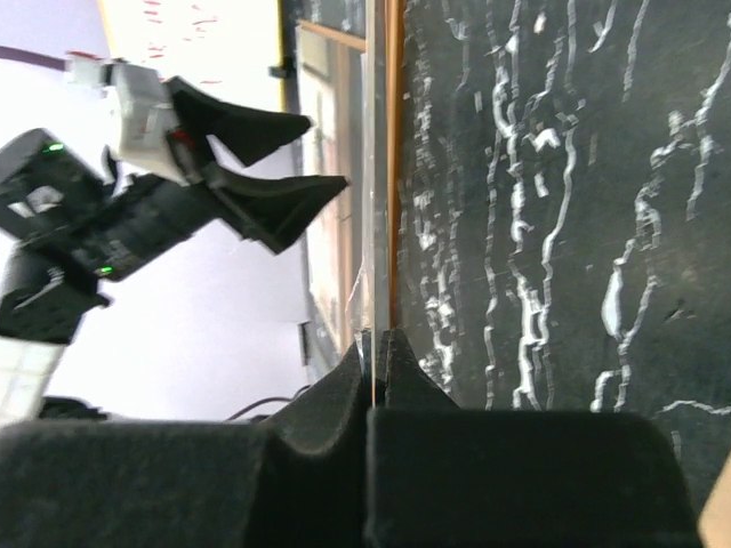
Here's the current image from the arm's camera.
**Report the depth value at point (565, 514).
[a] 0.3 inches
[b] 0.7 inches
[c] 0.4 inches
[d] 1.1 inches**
[d] 1.1 inches

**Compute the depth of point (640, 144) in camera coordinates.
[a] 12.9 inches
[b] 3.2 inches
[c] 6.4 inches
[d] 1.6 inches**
[c] 6.4 inches

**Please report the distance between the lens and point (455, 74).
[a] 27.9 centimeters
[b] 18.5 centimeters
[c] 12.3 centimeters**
[a] 27.9 centimeters

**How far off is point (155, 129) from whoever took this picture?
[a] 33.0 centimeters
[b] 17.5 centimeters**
[a] 33.0 centimeters

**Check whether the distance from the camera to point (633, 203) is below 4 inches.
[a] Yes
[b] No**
[b] No

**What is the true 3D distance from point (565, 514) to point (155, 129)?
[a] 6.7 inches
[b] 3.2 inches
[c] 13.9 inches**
[c] 13.9 inches

